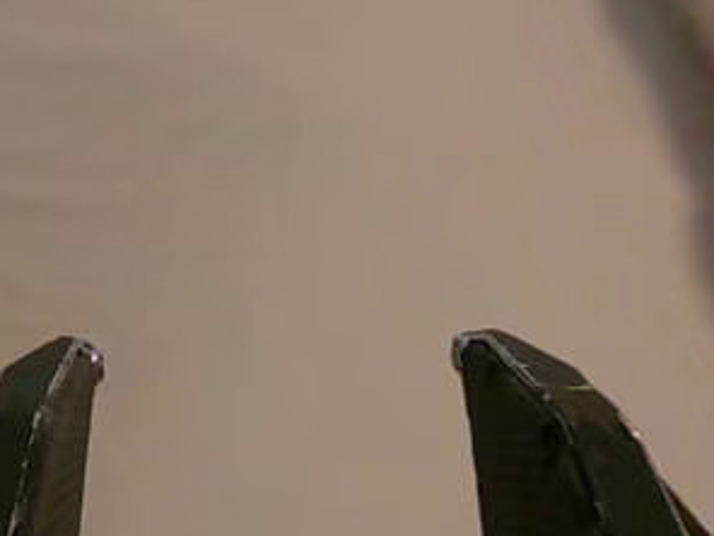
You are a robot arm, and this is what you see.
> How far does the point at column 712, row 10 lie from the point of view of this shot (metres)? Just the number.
0.579
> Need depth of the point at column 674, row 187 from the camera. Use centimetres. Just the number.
56.9
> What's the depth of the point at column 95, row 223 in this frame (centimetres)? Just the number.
56.8
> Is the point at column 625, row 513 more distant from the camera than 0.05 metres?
Yes
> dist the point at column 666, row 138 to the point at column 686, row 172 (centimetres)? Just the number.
2.8
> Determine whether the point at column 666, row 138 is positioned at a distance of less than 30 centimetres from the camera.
No
